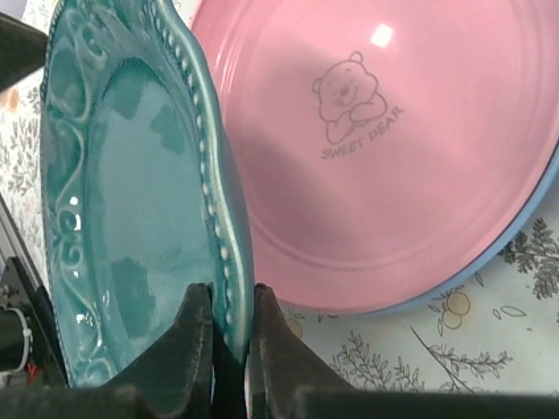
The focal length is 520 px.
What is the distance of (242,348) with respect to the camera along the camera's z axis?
105 millimetres

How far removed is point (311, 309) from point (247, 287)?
0.130 metres

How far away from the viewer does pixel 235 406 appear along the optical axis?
10.5 cm

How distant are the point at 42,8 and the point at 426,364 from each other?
1.743ft

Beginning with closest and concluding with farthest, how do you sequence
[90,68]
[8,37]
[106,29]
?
[106,29] → [90,68] → [8,37]

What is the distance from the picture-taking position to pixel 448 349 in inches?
8.93

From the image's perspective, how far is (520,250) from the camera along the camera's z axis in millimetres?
211

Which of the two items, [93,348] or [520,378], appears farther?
[93,348]

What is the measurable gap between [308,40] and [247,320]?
0.195 meters

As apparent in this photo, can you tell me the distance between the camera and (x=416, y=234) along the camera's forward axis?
0.222 meters

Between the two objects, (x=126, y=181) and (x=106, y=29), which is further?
(x=126, y=181)

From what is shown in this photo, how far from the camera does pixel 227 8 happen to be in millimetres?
288

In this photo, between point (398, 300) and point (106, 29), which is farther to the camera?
point (398, 300)

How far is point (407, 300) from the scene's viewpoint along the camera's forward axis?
206 millimetres

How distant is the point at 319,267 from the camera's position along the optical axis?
0.822 feet

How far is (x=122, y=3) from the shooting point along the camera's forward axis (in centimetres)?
16.2

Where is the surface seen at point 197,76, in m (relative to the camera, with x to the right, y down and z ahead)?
(-0.019, -0.031, 0.120)

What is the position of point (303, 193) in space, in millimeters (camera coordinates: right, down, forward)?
(12, -8, 266)

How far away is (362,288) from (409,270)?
22 millimetres

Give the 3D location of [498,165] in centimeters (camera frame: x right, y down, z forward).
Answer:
(8.1, -1.6, 19.9)

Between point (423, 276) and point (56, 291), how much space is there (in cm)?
17.6

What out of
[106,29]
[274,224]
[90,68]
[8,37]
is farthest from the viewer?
[274,224]

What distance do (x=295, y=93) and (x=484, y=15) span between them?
0.316 feet
